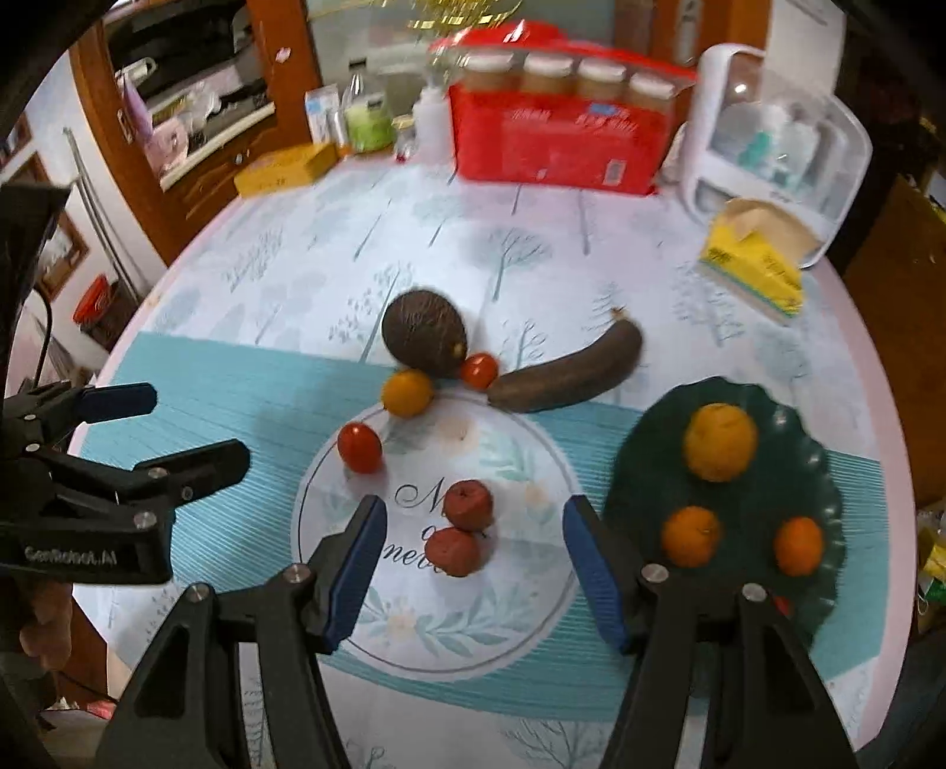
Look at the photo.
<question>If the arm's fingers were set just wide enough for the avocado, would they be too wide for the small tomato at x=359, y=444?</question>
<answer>yes</answer>
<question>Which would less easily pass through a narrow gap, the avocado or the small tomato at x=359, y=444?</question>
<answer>the avocado</answer>
